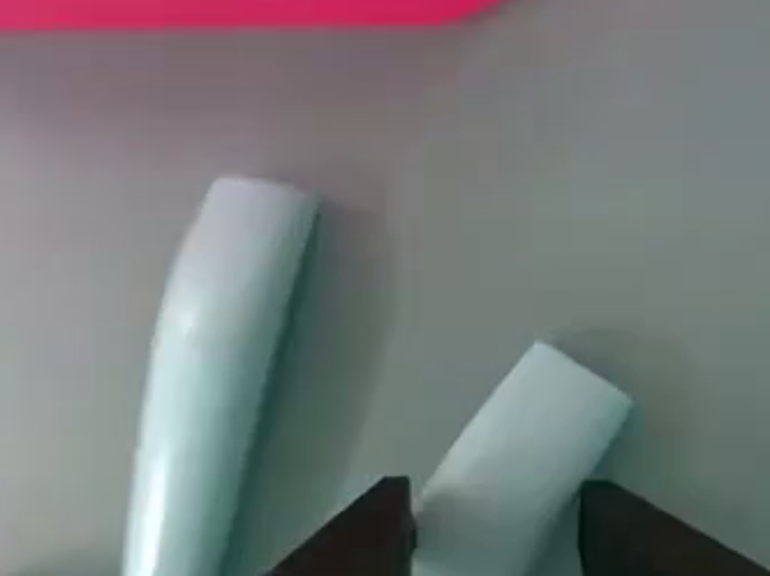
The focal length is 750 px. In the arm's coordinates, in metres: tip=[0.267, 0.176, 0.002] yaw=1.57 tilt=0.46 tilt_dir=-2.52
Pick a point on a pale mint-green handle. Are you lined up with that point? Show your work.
Pale mint-green handle: pixel (225, 306)
Going straight down, the gripper lands at: (504, 506)
Offset right in the image ≈ -0.043 m
Offset up in the image ≈ 0.031 m
Image right, in the arm's axes = (cos(yaw), sin(yaw)) = (cos(1.57), sin(1.57)) = (0.001, 1.000)
Image up, in the arm's axes = (-sin(yaw), cos(yaw)) = (-1.000, 0.001)
Move = offset right * image right + offset up * image up = -0.043 * (0.001, 1.000) + 0.031 * (-1.000, 0.001) = (-0.031, -0.043) m
New position = tip + move = (0.267, 0.176) + (-0.031, -0.043) = (0.236, 0.133) m
Length of the move = sqrt((-0.031)^2 + (-0.043)^2) = 0.053 m
Lined up (within 0.02 m)? 0.053 >= 0.02, so no
